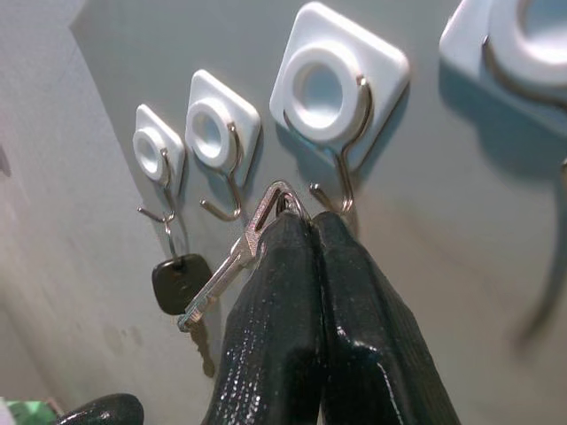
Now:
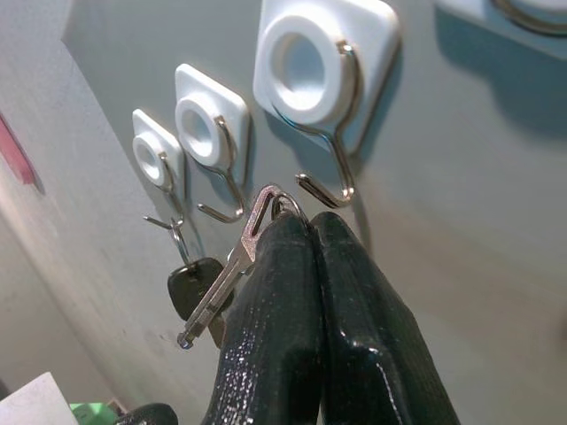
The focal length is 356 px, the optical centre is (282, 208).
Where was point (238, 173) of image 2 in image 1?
[240, 177]
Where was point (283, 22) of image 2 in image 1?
[310, 52]
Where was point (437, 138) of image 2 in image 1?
[429, 166]
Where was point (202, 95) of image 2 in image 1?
[217, 101]
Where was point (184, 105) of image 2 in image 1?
[198, 108]
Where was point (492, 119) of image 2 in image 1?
[475, 156]
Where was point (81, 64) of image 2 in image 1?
[87, 53]
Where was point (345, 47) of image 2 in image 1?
[361, 81]
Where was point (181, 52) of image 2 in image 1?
[201, 60]
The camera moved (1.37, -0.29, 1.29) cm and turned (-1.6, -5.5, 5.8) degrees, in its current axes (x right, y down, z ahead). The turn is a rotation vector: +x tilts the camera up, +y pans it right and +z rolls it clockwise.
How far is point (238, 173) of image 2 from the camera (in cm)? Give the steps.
In image 1: (240, 177)
Lens distortion: small
With the camera's turn undone = (240, 177) rotated by (1.6, 5.5, -5.8) degrees = (271, 170)
Parallax in x = 271 - 238 = 33 px
Pixels from centre = 271 - 282 = -11 px
Depth = (focal length · move right - pixels from centre · move ahead) / parallax = (356 · 1.37 - (-11) · 1.29) / 33 = (487.72 - (-14.19)) / 33 = 501.91 / 33 = 15.2 cm
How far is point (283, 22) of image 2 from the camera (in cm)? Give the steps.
In image 1: (310, 52)
Lens distortion: small
With the camera's turn undone = (310, 52) rotated by (1.6, 5.5, -5.8) degrees = (328, 34)
Parallax in x = 328 - 283 = 45 px
Pixels from centre = 328 - 282 = 46 px
Depth = (focal length · move right - pixels from centre · move ahead) / parallax = (356 · 1.37 - 46 · 1.29) / 45 = (487.72 - 59.34) / 45 = 428.38 / 45 = 9.5 cm
